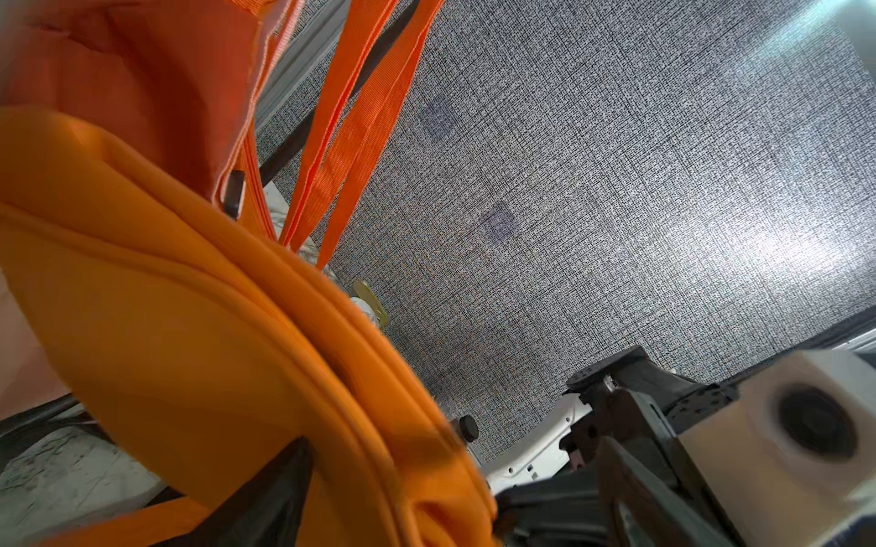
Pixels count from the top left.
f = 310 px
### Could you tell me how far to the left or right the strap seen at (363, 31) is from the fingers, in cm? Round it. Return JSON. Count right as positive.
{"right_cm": -6}

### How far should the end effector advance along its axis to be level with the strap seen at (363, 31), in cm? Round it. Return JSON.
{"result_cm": 20}

